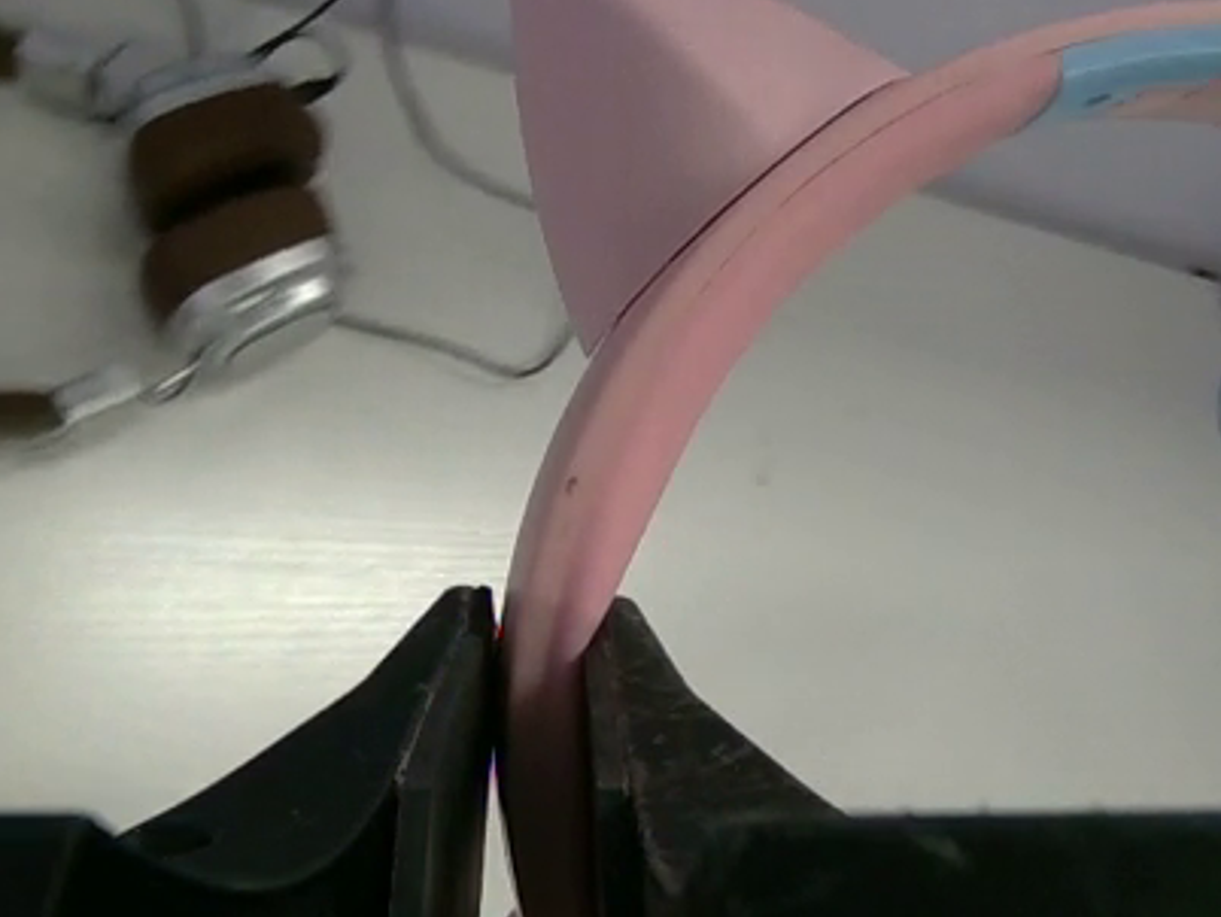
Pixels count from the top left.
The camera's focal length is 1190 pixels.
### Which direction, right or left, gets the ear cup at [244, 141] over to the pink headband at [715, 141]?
right

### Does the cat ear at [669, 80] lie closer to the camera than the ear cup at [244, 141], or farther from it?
closer

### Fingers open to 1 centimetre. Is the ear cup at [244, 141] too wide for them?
yes

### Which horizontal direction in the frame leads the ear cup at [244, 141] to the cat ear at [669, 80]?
right

